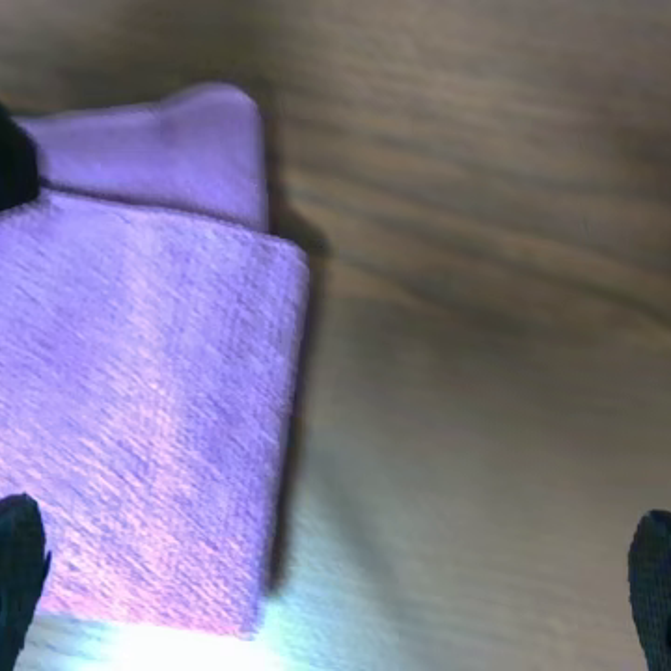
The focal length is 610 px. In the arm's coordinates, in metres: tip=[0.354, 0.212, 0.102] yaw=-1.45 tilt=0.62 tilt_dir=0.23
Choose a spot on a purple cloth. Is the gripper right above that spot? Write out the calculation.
Purple cloth: pixel (51, 356)
Spot straight below the gripper: (361, 498)
Error right in the picture ≈ -0.099 m
Error up in the picture ≈ 0.045 m
Picture right, in the arm's axes = (cos(yaw), sin(yaw)) = (cos(-1.45), sin(-1.45)) = (0.121, -0.993)
Picture up, in the arm's axes = (-sin(yaw), cos(yaw)) = (0.993, 0.121)
Move = error right × picture right + error up × picture up = -0.099 × (0.121, -0.993) + 0.045 × (0.993, 0.121) = (0.033, 0.104) m
New position = tip + move = (0.354, 0.212) + (0.033, 0.104) = (0.387, 0.316) m
Distance to move = √(0.033² + 0.104²) = 0.109 m
Lined up (within 0.02 m)? 0.109 ≥ 0.02, so no
